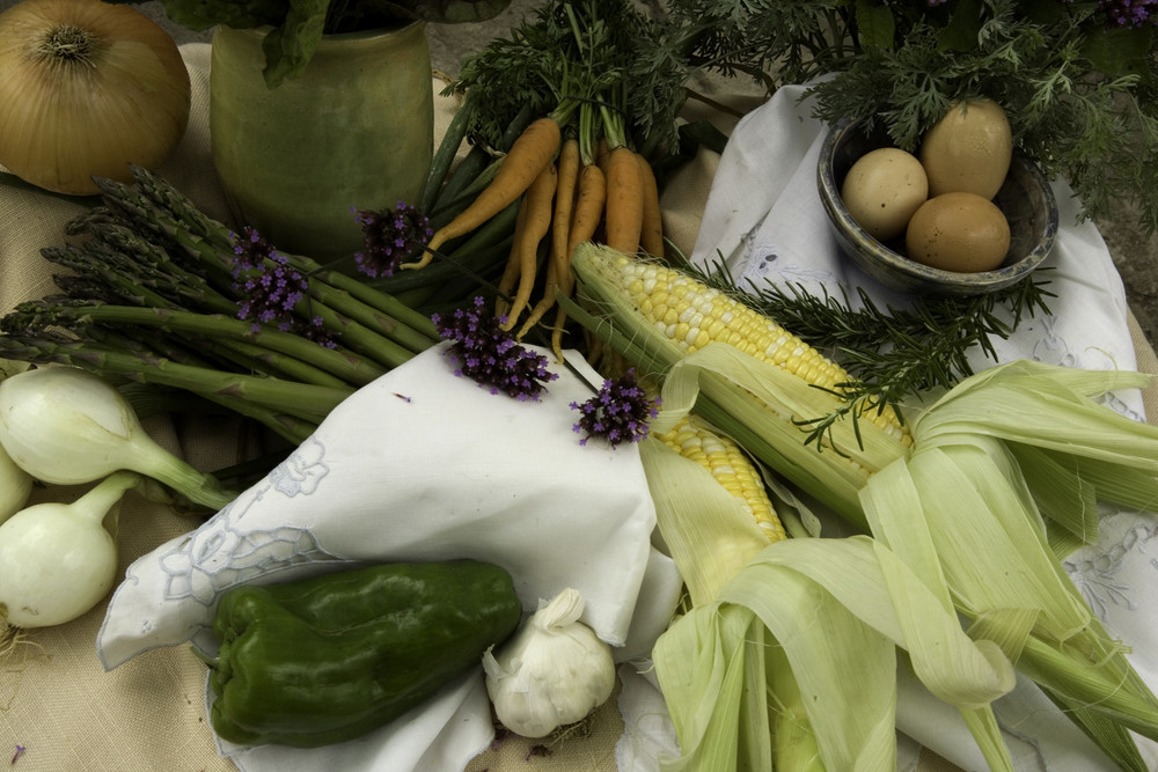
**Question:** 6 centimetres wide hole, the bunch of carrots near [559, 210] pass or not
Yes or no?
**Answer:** no

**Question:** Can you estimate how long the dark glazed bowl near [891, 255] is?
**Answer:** The span of the dark glazed bowl near [891, 255] along its longest direction is 13 centimetres.

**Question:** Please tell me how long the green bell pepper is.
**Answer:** The maximum extent of the green bell pepper is roughly 14 centimetres.

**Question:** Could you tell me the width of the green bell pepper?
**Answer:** The span of the green bell pepper from edge to edge is 7 centimetres.

